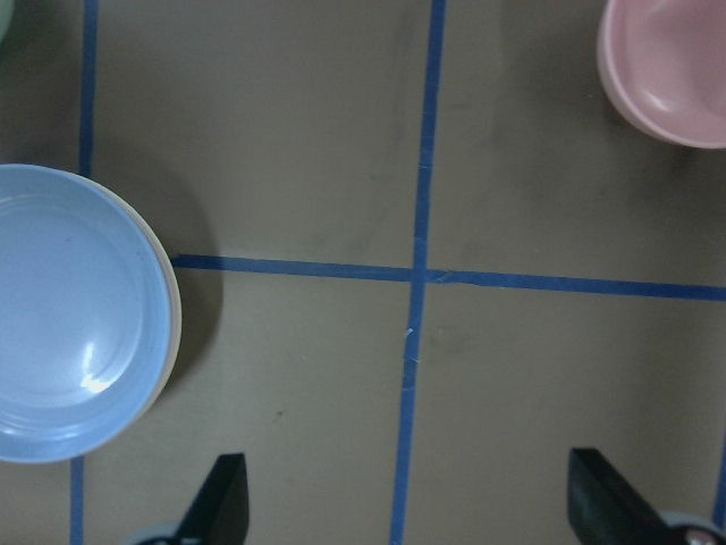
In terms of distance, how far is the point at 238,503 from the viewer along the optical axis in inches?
5.37

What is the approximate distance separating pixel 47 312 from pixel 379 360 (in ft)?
0.808

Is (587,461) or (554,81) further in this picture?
(554,81)

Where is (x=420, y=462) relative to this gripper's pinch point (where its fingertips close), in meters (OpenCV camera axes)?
(0.029, 0.084, 0.234)

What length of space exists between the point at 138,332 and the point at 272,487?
0.153m

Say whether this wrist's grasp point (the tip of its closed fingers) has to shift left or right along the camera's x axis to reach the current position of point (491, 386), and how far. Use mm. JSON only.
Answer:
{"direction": "right", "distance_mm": 81}

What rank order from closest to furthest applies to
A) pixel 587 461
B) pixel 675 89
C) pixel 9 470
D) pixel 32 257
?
pixel 587 461
pixel 675 89
pixel 32 257
pixel 9 470

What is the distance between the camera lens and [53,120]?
1.245 feet

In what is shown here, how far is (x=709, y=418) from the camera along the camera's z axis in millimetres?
382

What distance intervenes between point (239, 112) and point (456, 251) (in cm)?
18.3

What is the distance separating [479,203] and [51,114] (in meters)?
0.314

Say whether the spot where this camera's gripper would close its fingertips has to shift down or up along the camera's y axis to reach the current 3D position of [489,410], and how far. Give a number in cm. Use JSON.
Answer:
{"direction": "down", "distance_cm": 4.4}

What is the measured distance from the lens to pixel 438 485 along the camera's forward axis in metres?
0.395

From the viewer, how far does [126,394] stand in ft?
1.229

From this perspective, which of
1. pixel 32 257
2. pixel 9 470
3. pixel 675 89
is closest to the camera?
pixel 675 89

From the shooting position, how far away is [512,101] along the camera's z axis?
0.369 metres

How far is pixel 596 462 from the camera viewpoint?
0.134 metres

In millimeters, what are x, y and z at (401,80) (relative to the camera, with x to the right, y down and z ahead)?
(25, -135, 370)

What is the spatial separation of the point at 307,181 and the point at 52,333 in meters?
0.219

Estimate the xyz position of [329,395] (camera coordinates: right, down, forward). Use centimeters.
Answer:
(-2.7, 9.1, 39.2)

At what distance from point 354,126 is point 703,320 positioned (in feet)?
0.938

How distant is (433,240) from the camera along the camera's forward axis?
37.9 cm

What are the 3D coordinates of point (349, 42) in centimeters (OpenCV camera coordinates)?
(-1.1, -16.0, 36.8)

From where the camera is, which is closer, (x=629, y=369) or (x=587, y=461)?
(x=587, y=461)

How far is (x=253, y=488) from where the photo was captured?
401 mm

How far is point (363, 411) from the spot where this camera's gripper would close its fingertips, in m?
0.237

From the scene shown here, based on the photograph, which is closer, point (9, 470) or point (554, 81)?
point (554, 81)
